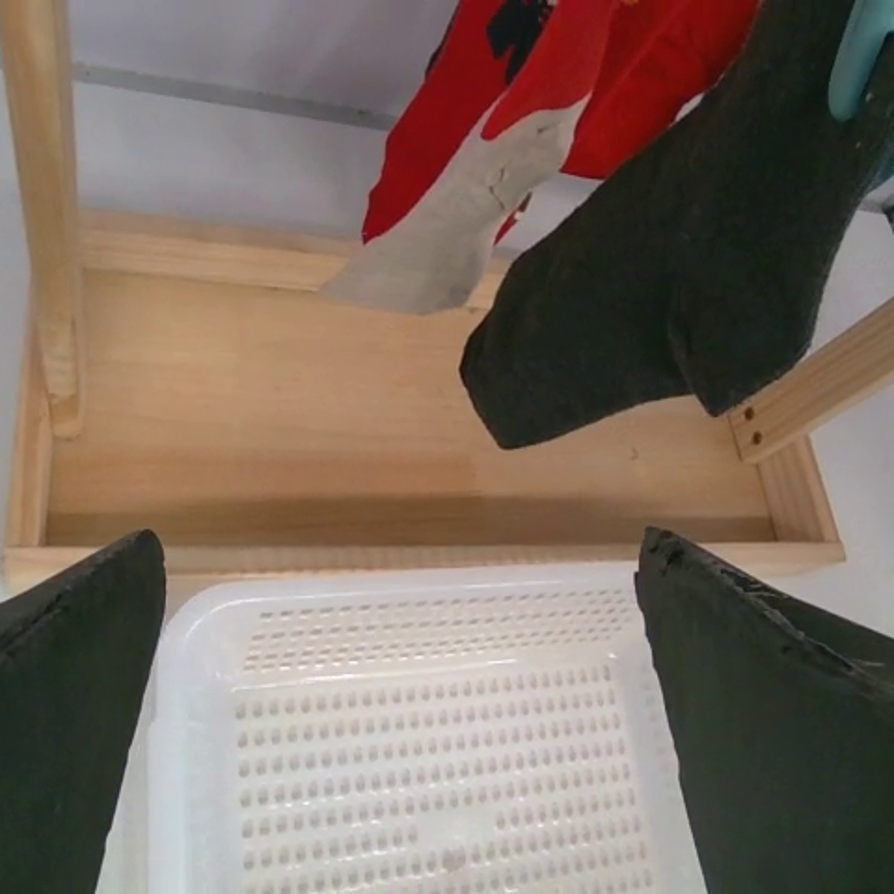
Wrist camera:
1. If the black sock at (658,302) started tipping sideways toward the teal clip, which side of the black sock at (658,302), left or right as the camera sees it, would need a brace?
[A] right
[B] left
[A]
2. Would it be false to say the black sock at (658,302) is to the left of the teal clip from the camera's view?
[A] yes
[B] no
[B]
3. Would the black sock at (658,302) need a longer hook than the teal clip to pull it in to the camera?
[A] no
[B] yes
[B]
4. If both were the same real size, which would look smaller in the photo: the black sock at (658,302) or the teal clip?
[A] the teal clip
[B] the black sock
[B]
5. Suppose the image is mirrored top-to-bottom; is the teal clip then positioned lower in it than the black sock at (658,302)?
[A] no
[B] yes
[B]
